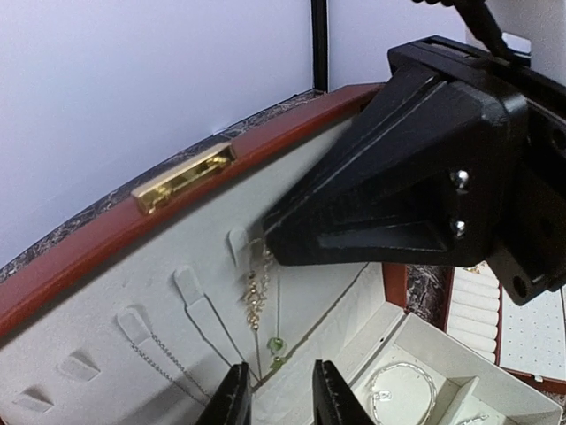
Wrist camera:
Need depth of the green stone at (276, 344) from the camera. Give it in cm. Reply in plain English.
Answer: The camera is 14.6 cm from the green stone at (276, 344).
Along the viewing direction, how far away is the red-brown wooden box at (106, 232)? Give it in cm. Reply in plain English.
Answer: Depth: 7.5 cm.
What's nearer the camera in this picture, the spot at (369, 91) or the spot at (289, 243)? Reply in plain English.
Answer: The spot at (289, 243).
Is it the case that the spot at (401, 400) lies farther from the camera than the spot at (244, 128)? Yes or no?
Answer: No
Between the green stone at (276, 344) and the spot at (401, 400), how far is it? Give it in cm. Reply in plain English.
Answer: Close to 15.6 cm.
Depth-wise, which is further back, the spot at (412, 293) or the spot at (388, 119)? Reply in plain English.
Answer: The spot at (412, 293), by depth.
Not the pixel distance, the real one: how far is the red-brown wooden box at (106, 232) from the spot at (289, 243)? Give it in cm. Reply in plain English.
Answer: approx 5.6 cm
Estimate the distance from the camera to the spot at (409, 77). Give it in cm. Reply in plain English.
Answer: Around 8.7 cm.
